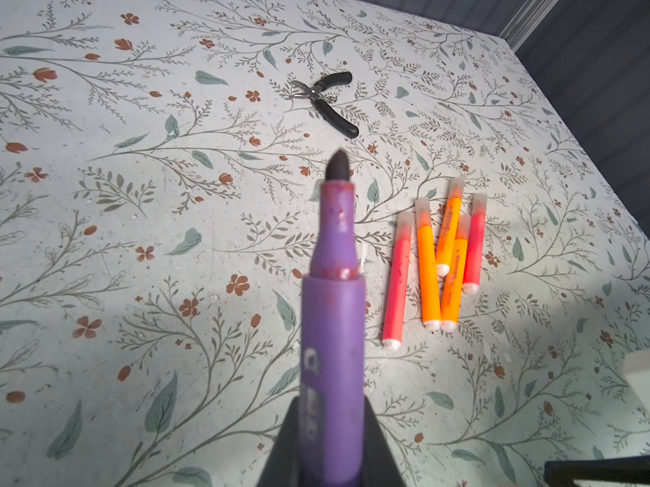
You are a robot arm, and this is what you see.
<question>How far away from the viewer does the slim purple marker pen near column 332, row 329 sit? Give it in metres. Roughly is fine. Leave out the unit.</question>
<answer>0.06</answer>
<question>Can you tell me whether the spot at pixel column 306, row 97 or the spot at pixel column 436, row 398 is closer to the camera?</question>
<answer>spot at pixel column 436, row 398</answer>
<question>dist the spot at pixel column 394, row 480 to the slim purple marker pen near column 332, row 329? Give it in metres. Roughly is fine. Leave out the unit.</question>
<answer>0.03</answer>
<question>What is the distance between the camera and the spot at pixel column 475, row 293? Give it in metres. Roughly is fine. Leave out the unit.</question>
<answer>0.29</answer>
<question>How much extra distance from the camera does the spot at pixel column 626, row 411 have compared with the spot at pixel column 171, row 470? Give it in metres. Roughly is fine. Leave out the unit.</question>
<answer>0.13</answer>
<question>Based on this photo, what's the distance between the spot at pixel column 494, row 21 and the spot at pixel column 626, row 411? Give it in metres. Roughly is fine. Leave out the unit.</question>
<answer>0.73</answer>
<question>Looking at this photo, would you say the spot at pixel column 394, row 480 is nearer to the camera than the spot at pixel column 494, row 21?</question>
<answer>Yes.</answer>
